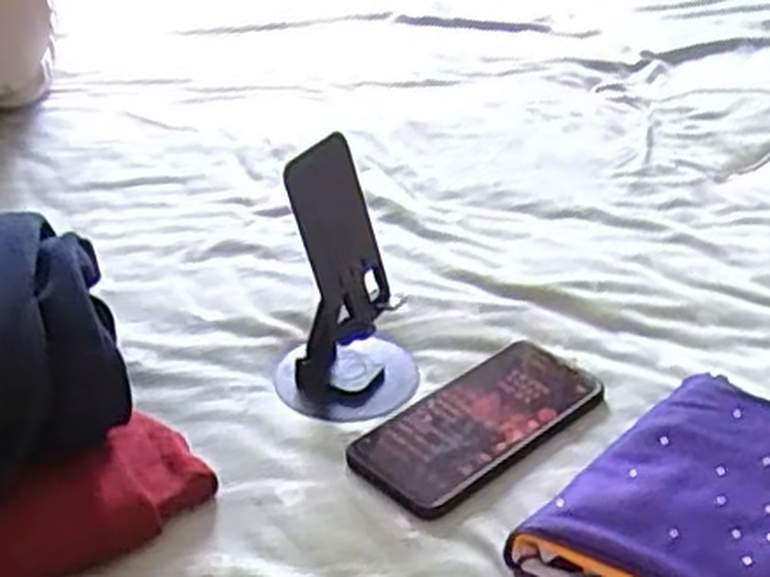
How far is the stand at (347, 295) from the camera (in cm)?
60.7
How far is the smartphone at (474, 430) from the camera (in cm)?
62.1
